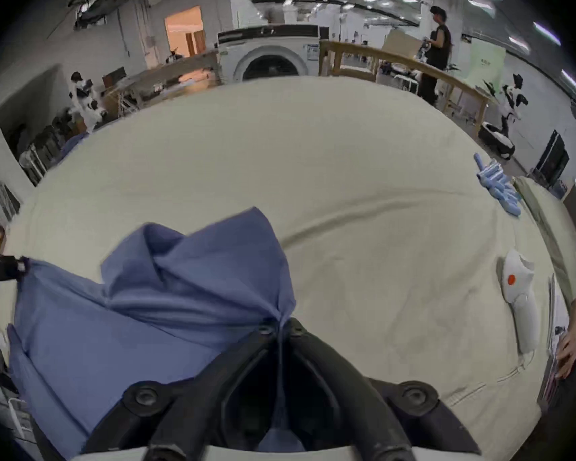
Q1. please estimate depth for point (120,164)
A rough figure will do. Don't use digits.
A1. Twenty-eight centimetres.

Q2. What is the range offset of point (278,150) behind point (218,211)? A rough figure will do. Don't use digits.
A2. Six centimetres.

Q3. I'd like the distance from the camera to point (411,267). A rough figure will do. Don't use digits.
A3. Fifteen centimetres.

